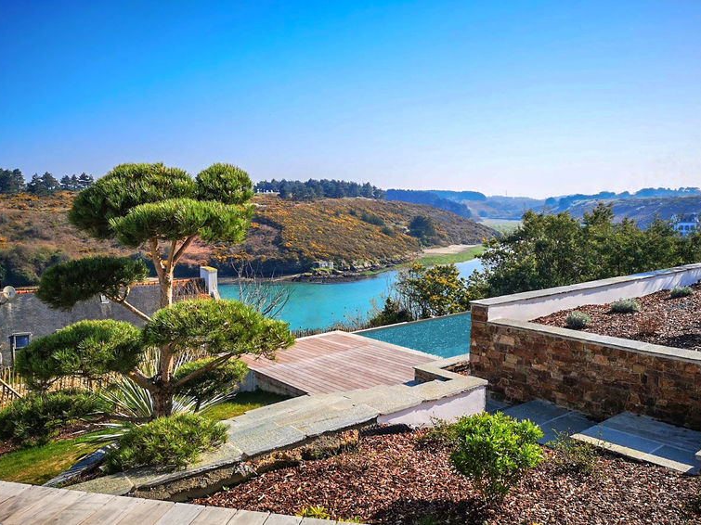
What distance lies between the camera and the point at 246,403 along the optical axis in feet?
19.2

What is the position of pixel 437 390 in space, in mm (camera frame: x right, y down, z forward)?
(802, 1172, 4049)

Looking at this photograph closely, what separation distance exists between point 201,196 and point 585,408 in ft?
14.2

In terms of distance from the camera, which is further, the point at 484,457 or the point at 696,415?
the point at 696,415

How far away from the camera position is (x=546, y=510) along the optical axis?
7.11 ft

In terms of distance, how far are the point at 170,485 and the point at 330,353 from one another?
5.02m

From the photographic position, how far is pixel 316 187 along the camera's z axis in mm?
66605

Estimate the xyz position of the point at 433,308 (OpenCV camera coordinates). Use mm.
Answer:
(2474, 1374, 13184)

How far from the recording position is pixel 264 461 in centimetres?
270

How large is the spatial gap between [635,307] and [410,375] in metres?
3.44

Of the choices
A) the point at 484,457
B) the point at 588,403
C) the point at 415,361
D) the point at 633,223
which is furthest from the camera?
the point at 633,223

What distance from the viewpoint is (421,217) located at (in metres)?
47.3

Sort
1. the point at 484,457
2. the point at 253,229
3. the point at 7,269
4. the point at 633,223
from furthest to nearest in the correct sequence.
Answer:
1. the point at 253,229
2. the point at 7,269
3. the point at 633,223
4. the point at 484,457

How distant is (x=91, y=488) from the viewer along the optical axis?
2324 mm

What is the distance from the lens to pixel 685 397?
153 inches

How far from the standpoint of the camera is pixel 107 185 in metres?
3.30

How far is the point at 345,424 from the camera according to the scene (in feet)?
10.4

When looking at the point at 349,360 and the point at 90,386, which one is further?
the point at 349,360

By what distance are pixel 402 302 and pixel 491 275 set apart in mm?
2801

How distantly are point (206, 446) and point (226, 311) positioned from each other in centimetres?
84

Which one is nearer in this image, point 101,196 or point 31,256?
point 101,196

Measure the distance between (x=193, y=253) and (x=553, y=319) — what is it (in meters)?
26.5

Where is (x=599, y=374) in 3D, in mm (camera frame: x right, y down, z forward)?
(2544, 1144, 4478)
